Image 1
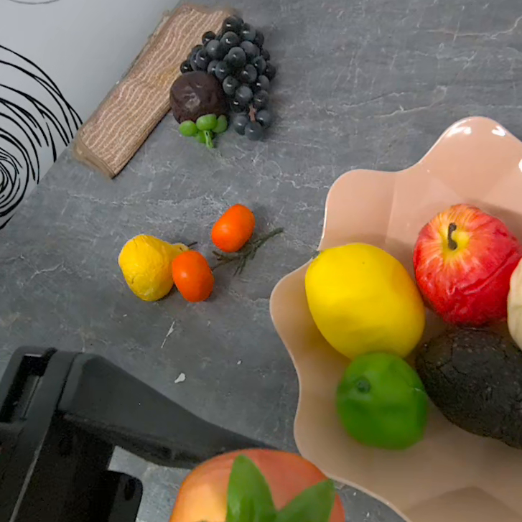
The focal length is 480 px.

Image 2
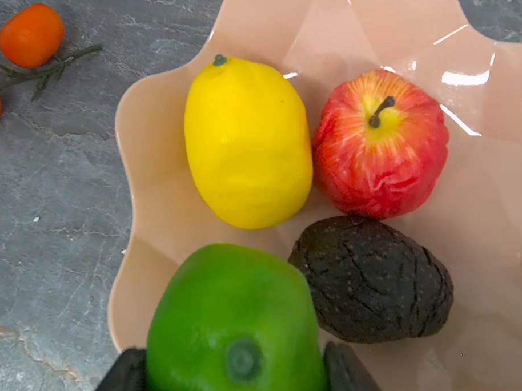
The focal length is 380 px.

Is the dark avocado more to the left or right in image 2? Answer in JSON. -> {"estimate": "right"}
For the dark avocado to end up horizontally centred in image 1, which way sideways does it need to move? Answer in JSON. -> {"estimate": "left"}
